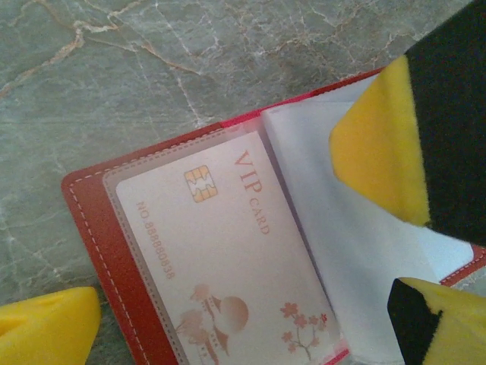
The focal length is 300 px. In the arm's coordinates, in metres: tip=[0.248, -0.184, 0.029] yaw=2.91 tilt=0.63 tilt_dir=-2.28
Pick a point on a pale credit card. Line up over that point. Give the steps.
Pale credit card: pixel (211, 222)
Going straight down, the gripper lands at: (233, 286)
Error right in the image ≈ -0.007 m
Error up in the image ≈ 0.022 m
Image right, in the arm's axes = (cos(yaw), sin(yaw)) = (cos(2.91), sin(2.91)) = (-0.973, 0.230)
Image up, in the arm's axes = (-sin(yaw), cos(yaw)) = (-0.230, -0.973)
Move = error right × image right + error up × image up = -0.007 × (-0.973, 0.230) + 0.022 × (-0.230, -0.973) = (0.002, -0.023) m
Target = tip + move = (0.248, -0.184) + (0.002, -0.023) = (0.250, -0.207) m
Distance to move = √(0.002² + (-0.023)²) = 0.023 m
Lined up already (within 0.02 m)? 0.023 ≥ 0.02, so no
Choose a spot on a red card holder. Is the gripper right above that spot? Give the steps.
Red card holder: pixel (86, 198)
Going straight down, the gripper lands at: (233, 286)
Error right in the image ≈ -0.048 m
Error up in the image ≈ 0.031 m
Image right, in the arm's axes = (cos(yaw), sin(yaw)) = (cos(2.91), sin(2.91)) = (-0.973, 0.230)
Image up, in the arm's axes = (-sin(yaw), cos(yaw)) = (-0.230, -0.973)
Move = error right × image right + error up × image up = -0.048 × (-0.973, 0.230) + 0.031 × (-0.230, -0.973) = (0.040, -0.041) m
Target = tip + move = (0.248, -0.184) + (0.040, -0.041) = (0.288, -0.225) m
Distance to move = √(0.040² + (-0.041)²) = 0.057 m
Lined up (within 0.02 m)? 0.057 ≥ 0.02, so no
